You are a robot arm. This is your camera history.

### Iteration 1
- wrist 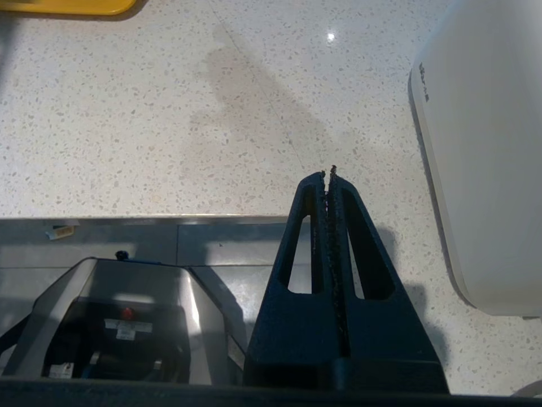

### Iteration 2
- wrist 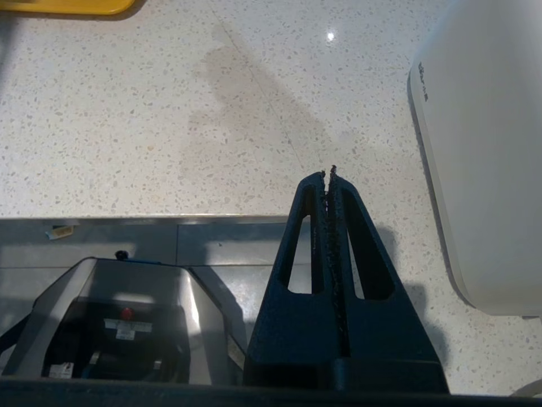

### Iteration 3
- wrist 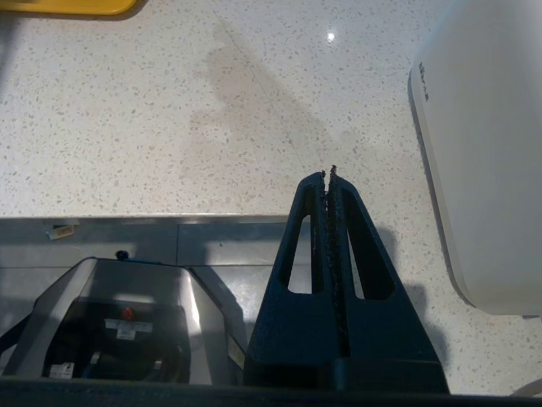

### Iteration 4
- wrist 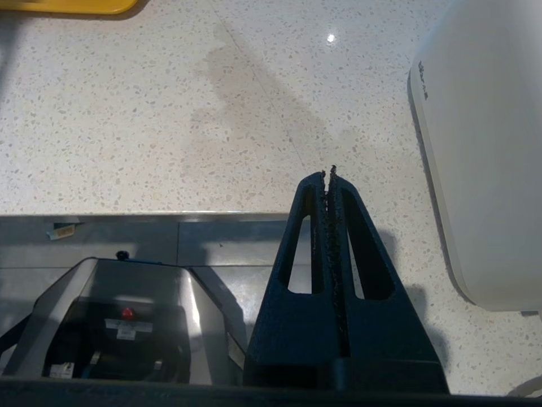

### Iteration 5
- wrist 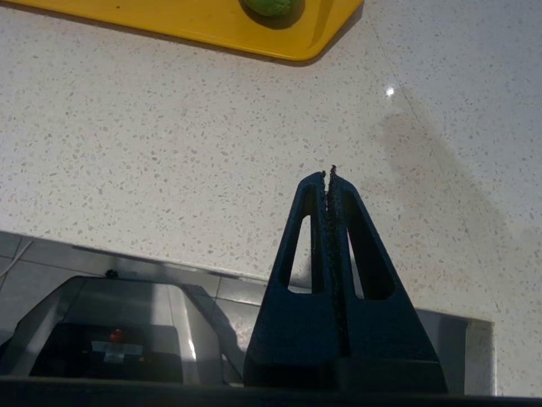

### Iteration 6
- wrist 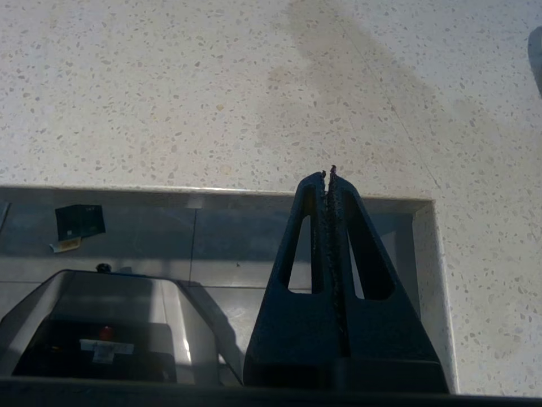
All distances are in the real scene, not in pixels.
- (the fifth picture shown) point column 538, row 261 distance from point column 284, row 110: 0.245m
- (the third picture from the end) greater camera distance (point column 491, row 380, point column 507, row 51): point column 491, row 380
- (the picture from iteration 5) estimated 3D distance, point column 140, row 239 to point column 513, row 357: 0.295m
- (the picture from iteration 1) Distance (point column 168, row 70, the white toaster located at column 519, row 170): 0.301m
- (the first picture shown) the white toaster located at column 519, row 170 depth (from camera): 0.207m
